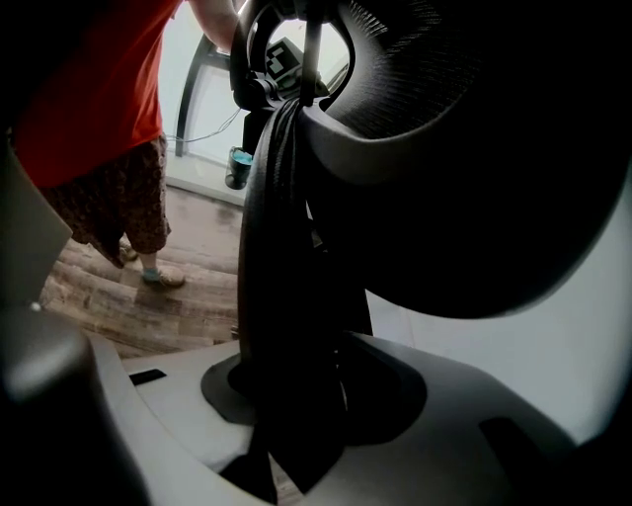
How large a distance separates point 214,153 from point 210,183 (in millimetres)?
324

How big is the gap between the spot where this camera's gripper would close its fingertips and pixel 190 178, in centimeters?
137.5

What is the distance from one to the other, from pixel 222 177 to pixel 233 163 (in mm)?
218

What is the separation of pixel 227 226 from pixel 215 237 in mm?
134

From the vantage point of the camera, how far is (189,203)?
2.908 feet

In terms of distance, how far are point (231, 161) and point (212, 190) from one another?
26.7cm

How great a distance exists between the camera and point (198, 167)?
3.117 ft

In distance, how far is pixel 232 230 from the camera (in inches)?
40.90

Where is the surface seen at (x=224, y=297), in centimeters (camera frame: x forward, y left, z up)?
(80.3, 55.7, -27.7)

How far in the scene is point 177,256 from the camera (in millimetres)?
722

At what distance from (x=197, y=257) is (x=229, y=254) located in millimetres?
217

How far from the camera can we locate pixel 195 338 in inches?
23.55

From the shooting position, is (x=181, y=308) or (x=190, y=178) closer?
(x=181, y=308)

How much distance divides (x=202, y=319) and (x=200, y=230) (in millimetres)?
593

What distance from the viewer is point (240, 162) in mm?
941

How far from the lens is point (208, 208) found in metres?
0.982

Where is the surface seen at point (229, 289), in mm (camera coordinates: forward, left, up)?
(845, 544, -230)

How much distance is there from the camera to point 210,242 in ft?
2.939

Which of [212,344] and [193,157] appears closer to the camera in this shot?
[212,344]

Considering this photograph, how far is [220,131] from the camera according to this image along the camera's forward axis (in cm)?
90.7

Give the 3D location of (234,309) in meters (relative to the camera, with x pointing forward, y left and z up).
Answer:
(0.804, 0.494, -0.347)

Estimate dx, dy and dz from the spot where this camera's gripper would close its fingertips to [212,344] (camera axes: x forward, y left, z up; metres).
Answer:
(0.534, 0.557, -0.448)

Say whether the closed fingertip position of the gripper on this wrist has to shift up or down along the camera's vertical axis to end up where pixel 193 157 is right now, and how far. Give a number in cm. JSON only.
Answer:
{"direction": "up", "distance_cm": 87.2}
